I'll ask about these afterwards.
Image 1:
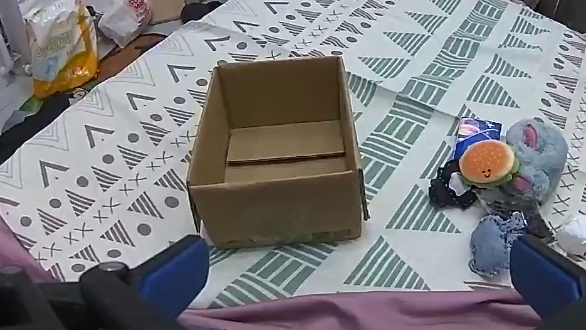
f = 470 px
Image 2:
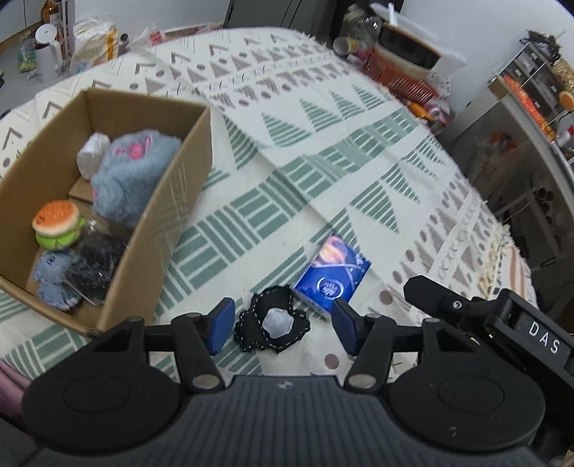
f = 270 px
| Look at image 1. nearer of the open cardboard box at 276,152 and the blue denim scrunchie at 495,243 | The blue denim scrunchie. |
